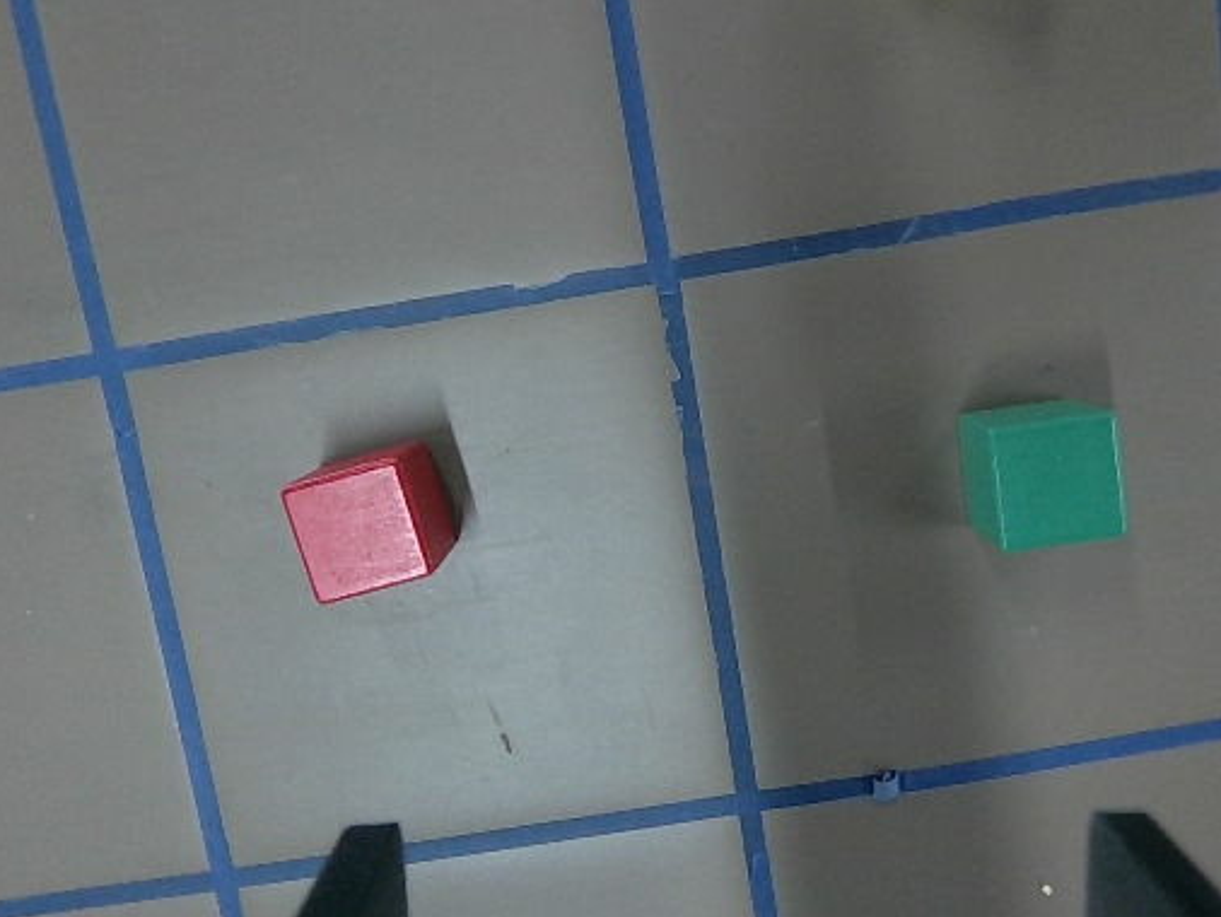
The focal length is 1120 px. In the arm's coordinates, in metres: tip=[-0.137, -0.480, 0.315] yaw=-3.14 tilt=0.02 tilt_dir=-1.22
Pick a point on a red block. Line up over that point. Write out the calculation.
Red block: pixel (372, 520)
Going straight down, the gripper lands at: (689, 499)
Offset right in the image ~ -0.124 m
Offset up in the image ~ 0.002 m
Image right, in the arm's axes = (cos(yaw), sin(yaw)) = (cos(-3.14), sin(-3.14)) = (-1.000, -0.002)
Image up, in the arm's axes = (-sin(yaw), cos(yaw)) = (0.002, -1.000)
Move = offset right * image right + offset up * image up = -0.124 * (-1.000, -0.002) + 0.002 * (0.002, -1.000) = (0.124, -0.002) m
Target = tip + move = (-0.137, -0.480) + (0.124, -0.002) = (-0.013, -0.482) m
Length of the move = sqrt(0.124**2 + (-0.002)**2) = 0.124 m
Lined up before the move (within 0.02 m)? 0.124 >= 0.02, so no
